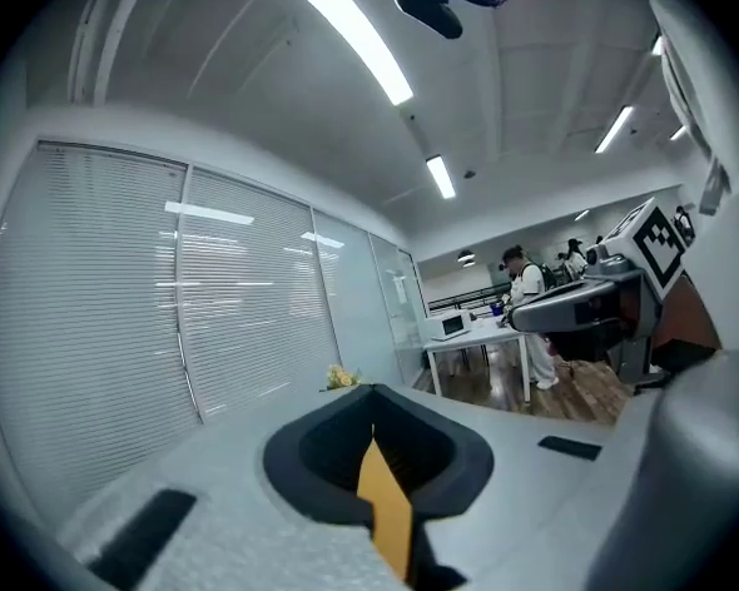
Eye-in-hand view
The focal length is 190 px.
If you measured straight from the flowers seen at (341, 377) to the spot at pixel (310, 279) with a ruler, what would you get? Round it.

3 feet

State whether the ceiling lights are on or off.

They are on.

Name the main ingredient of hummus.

Chickpeas.

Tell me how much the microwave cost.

Can't tell from the photo.

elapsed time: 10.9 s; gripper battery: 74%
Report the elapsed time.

The elapsed time is 10.9 s.

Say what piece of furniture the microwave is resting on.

The microwave is on a white table.

